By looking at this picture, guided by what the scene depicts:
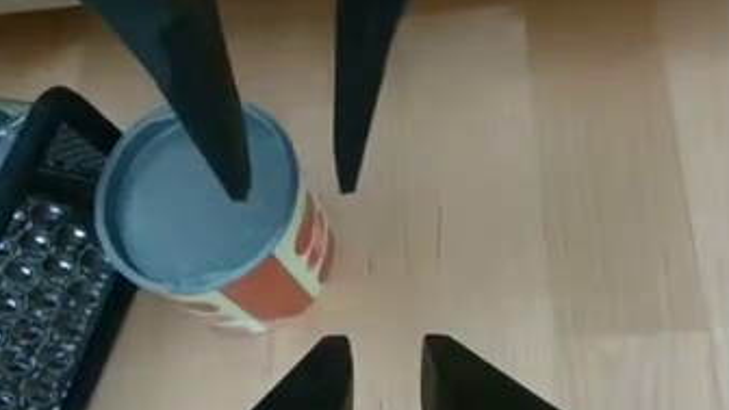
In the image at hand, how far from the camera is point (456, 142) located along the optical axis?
0.262m

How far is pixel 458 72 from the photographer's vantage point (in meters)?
0.273

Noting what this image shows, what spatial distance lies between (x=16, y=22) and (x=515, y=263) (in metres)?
0.250

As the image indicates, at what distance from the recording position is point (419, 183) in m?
0.259

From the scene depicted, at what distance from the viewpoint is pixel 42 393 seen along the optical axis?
22.3 cm

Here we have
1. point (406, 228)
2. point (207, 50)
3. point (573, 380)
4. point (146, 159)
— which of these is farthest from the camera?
point (406, 228)

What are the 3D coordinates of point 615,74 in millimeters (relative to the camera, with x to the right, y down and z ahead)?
(90, -47, 263)

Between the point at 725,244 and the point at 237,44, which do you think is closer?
the point at 725,244

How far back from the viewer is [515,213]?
24.9 cm

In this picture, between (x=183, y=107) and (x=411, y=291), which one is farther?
(x=411, y=291)

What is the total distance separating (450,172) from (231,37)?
111 mm

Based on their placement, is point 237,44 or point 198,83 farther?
point 237,44

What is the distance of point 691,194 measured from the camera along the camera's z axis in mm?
242

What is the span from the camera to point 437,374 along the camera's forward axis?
91 mm

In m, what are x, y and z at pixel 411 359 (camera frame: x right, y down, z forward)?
(0.015, 0.052, 0.235)

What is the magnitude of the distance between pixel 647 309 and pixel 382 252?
88 mm

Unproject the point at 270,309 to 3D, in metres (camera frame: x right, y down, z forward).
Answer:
(-0.030, 0.033, 0.219)

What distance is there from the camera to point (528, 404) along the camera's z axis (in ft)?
0.265

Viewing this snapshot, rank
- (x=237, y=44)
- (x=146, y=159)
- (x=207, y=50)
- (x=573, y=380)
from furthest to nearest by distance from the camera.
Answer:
(x=237, y=44)
(x=573, y=380)
(x=146, y=159)
(x=207, y=50)

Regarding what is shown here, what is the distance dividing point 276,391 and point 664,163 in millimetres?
204

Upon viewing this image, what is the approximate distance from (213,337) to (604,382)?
13.2 cm

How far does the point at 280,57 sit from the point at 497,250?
0.389 feet

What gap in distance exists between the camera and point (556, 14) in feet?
0.907
